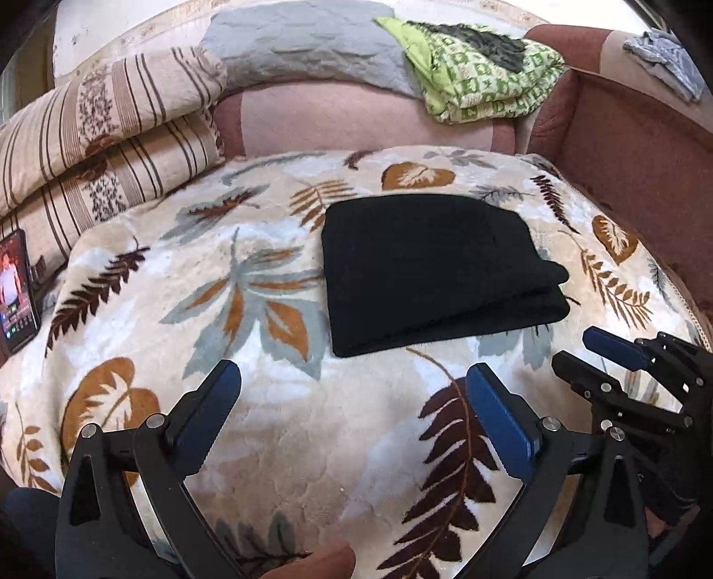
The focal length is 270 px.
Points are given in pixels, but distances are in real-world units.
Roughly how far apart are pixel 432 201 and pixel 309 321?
0.171 metres

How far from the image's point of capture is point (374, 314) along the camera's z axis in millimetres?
178

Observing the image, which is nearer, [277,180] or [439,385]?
[439,385]

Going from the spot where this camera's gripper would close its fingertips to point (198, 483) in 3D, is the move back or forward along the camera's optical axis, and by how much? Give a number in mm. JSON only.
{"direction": "back", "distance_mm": 19}

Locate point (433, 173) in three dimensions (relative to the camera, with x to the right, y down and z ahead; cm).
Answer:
(14.3, -21.0, 44.0)

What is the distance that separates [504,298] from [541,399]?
8.2 cm

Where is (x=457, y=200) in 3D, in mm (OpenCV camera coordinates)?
(108, -95, 260)

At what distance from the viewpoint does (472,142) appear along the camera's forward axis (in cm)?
58.2

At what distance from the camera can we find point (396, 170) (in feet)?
1.436

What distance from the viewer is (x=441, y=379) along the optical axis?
0.169 metres

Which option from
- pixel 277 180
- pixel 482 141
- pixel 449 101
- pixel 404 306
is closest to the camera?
pixel 404 306

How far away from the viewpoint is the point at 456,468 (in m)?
0.125

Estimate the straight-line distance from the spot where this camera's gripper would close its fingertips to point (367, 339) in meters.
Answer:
0.039

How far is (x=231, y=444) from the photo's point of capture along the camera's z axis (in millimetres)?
133

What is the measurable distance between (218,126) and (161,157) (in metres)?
0.272

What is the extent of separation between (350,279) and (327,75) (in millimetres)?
572

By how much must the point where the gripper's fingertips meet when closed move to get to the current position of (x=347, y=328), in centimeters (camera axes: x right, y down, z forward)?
(-0.3, -1.1, 4.4)

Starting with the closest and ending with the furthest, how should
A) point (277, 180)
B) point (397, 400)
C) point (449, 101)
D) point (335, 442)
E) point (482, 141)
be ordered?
1. point (335, 442)
2. point (397, 400)
3. point (277, 180)
4. point (449, 101)
5. point (482, 141)

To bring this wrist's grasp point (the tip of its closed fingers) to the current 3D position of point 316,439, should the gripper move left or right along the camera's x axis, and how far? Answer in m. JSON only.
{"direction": "left", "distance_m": 0.021}

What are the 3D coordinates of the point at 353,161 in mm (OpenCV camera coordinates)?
(0, -246, 477)

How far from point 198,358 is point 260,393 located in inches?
2.23

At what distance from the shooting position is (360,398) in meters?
0.160

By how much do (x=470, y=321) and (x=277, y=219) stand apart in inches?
9.22

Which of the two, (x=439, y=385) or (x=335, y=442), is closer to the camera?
(x=335, y=442)

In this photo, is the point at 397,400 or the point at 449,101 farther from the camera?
the point at 449,101

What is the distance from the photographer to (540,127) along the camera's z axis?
543 millimetres

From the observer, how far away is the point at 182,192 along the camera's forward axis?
1.325 feet
